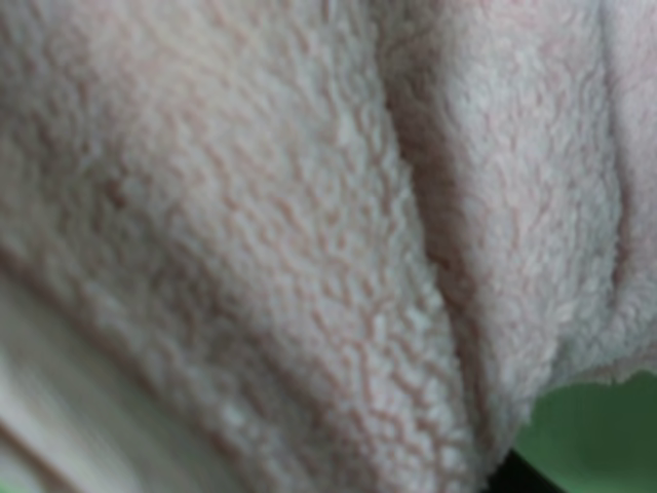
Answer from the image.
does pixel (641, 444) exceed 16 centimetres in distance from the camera Yes.
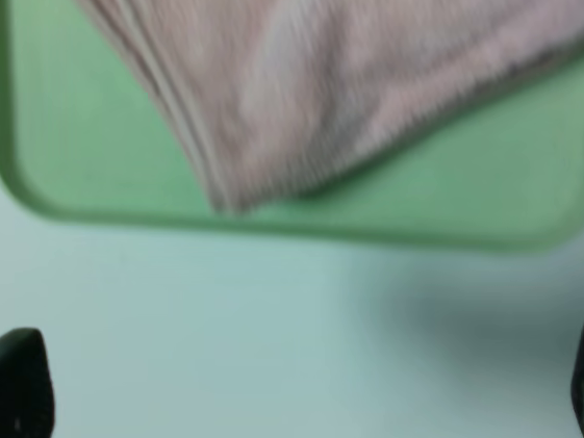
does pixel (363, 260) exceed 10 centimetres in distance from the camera Yes.
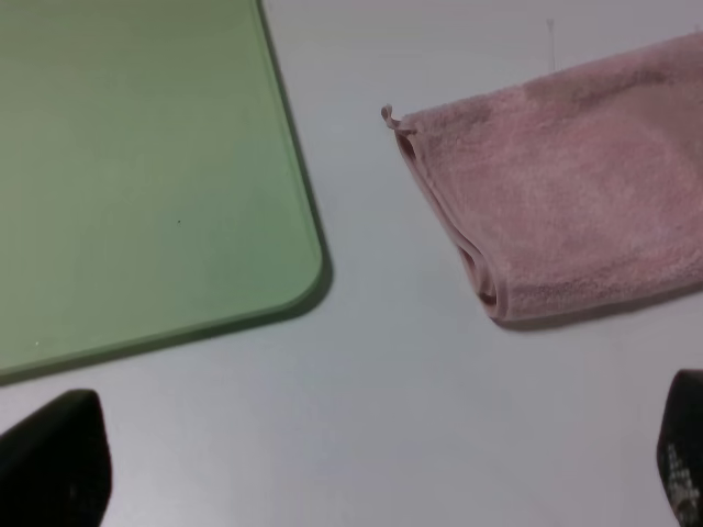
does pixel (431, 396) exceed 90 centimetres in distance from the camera No.
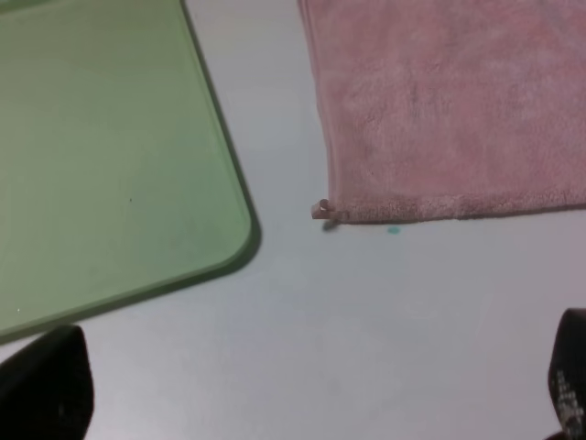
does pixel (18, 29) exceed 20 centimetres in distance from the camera Yes.
